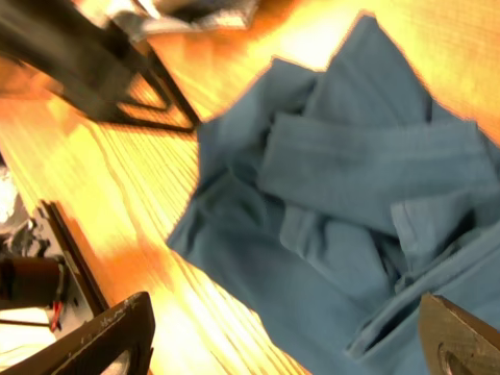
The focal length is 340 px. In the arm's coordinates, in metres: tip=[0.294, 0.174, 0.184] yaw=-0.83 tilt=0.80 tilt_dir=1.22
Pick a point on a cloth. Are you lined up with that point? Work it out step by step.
Cloth: pixel (363, 207)
Where the gripper would land if lowered vertically: (394, 290)
Gap right in the image ≈ -0.020 m
Gap up in the image ≈ 0.061 m
Image right, in the arm's axes = (cos(yaw), sin(yaw)) = (cos(-0.83), sin(-0.83)) = (0.675, -0.738)
Image up, in the arm's axes = (-sin(yaw), cos(yaw)) = (0.738, 0.675)
Move = gap right × image right + gap up × image up = -0.020 × (0.675, -0.738) + 0.061 × (0.738, 0.675) = (0.032, 0.056) m
Target = tip + move = (0.294, 0.174) + (0.032, 0.056) = (0.326, 0.230) m
Length of the move = √(0.032² + 0.056²) = 0.064 m
Lined up (within 0.02 m)? 0.064 ≥ 0.02, so no
